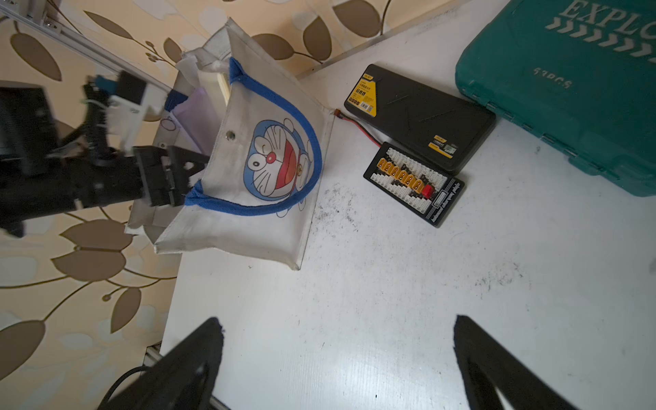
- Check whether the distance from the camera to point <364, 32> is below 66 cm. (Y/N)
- Y
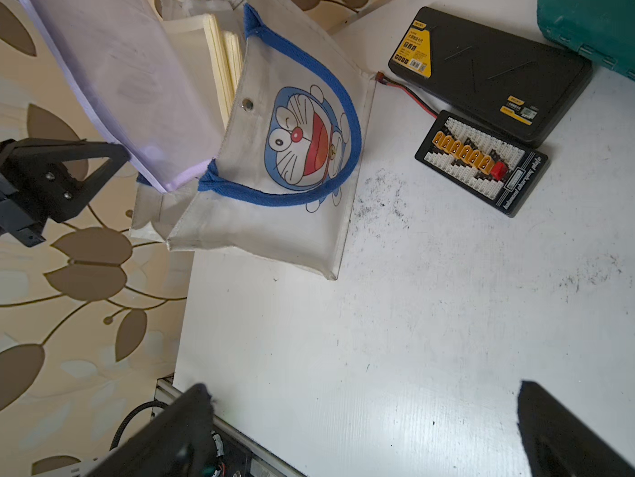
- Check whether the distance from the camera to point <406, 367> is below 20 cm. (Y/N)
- N
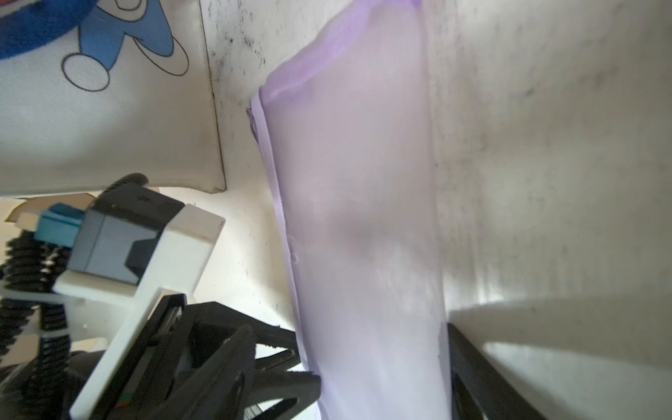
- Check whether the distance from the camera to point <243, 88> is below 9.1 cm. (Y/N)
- N
